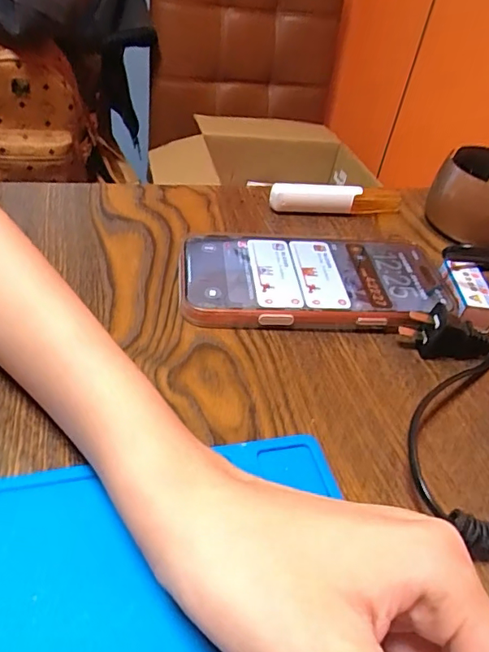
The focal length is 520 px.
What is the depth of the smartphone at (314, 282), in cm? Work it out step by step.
Edges: (180, 282), (448, 289)
Real size across the view: about 16.7 cm
Apparent size = sqrt((448 - 180)^2 + (289 - 282)^2) = 268 px
Distance from the camera = focal length * real size / apparent size = 520 * 16.7 / 268 = 32.4 cm
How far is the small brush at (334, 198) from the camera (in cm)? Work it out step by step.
Edges: (269, 197), (400, 202)
Real size across the view: about 10.0 cm
Apparent size = sqrt((400 - 269)^2 + (202 - 197)^2) = 131 px
Distance from the camera = focal length * real size / apparent size = 520 * 10.0 / 131 = 39.7 cm
